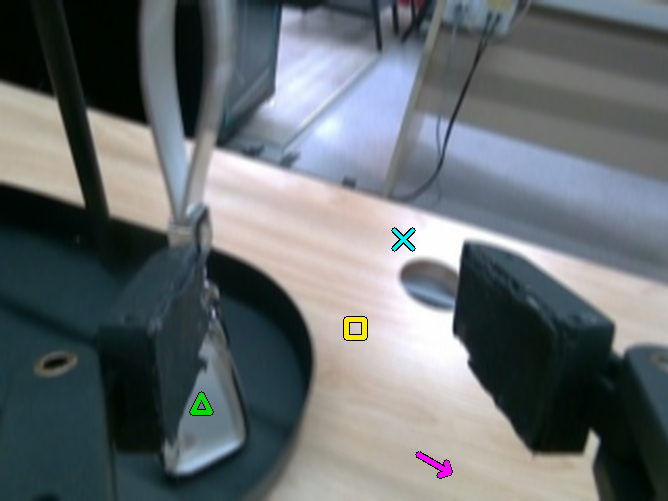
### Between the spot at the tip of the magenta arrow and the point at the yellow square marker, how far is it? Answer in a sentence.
A string stretched from the point at the yellow square marker to the spot at the tip of the magenta arrow would measure 9 centimetres.

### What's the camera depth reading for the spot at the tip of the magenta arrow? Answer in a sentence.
The picture puts the spot at the tip of the magenta arrow at a depth of 22 centimetres.

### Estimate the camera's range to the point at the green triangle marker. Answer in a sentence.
Measured from the camera, the point at the green triangle marker is 18 centimetres away.

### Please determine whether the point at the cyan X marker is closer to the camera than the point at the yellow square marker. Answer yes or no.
No.

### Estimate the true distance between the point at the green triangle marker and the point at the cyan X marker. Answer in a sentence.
distance from the point at the green triangle marker to the point at the cyan X marker is roughly 21 centimetres

